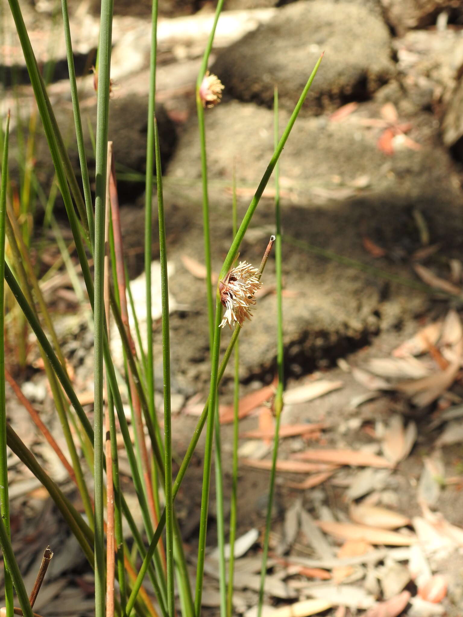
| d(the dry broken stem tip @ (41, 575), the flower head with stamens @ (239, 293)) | 0.117 meters |
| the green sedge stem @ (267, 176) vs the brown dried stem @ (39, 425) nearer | the green sedge stem |
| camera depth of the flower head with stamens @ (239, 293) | 0.250 meters |
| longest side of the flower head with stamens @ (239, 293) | 0.020 meters |
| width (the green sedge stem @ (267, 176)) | 0.002 meters |
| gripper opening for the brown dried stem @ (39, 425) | 0.003 meters |
